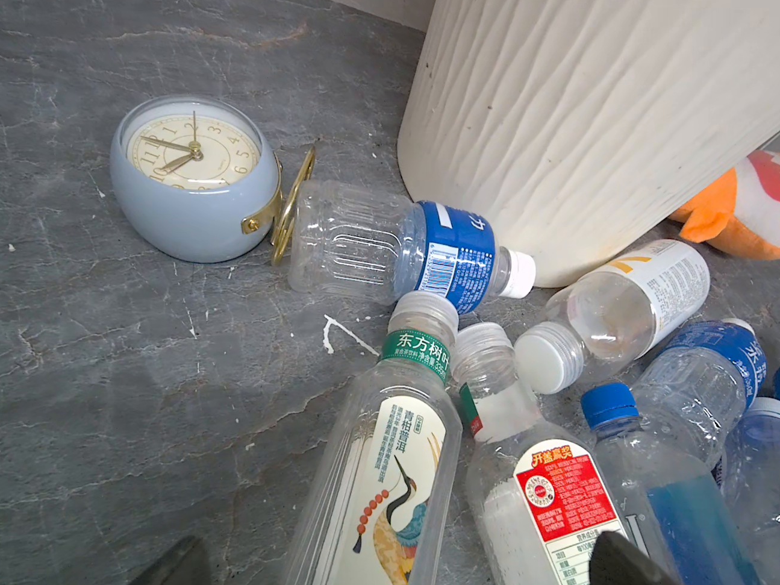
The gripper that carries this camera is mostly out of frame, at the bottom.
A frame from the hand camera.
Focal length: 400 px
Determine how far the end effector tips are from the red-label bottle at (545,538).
4.4 in
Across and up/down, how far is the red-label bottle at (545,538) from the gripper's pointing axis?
2.5 in right, 2.7 in down
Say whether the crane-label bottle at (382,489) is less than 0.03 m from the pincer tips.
No
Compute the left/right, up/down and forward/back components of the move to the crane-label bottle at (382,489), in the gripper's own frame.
0.3 in left, 1.5 in down, 2.3 in forward
